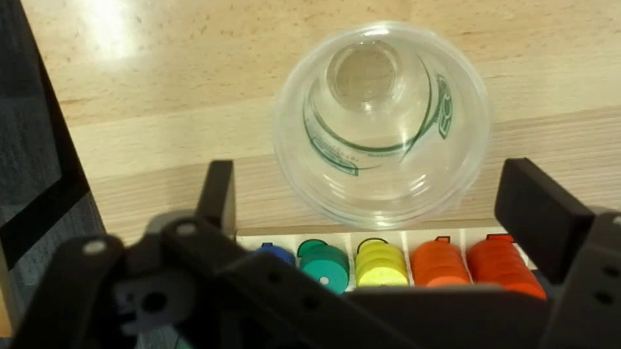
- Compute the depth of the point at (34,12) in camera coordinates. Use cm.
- 31.2 cm.
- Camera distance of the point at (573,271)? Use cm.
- 9.5 cm.
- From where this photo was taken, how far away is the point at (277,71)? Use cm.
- 32.0 cm.
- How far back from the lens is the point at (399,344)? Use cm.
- 7.2 cm.
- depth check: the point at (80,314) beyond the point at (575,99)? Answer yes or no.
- No.
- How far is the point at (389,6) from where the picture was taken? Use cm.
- 30.0 cm.
